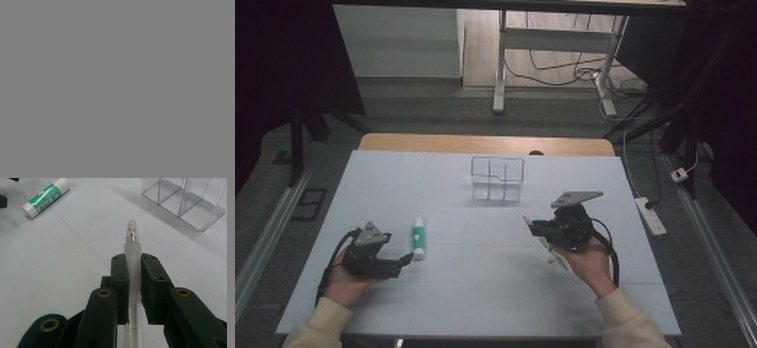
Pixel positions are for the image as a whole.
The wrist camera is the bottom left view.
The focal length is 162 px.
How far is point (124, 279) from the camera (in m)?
0.077
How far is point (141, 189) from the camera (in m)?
0.277
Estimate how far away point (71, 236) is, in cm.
25.9
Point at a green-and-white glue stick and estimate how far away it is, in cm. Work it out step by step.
Position in the image: (46, 196)
Endpoints: (26, 212), (68, 180)
Apparent size = √((68 - 26)² + (212 - 180)²) = 53 px
True size ≈ 9.7 cm
Depth = focal length × true size / apparent size = 162 × 9.7 / 53 = 29.6 cm
